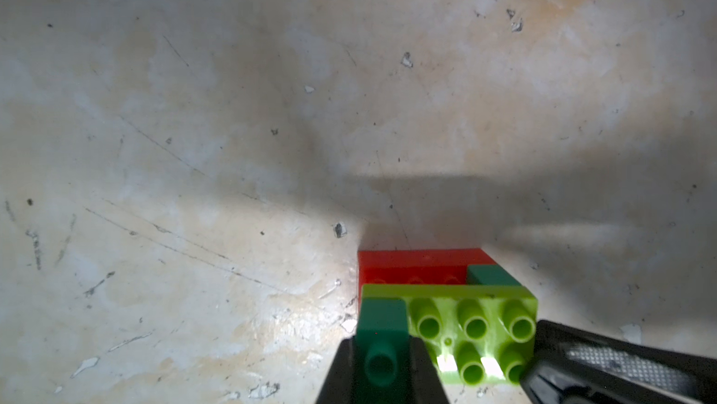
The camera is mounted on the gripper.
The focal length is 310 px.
Side of the lime-green brick at [476, 322] with respect to the end effector: left or right? Right.
how far forward must the claw go to be level with the lime-green brick at [476, 322]
A rough figure will do. About 1cm.
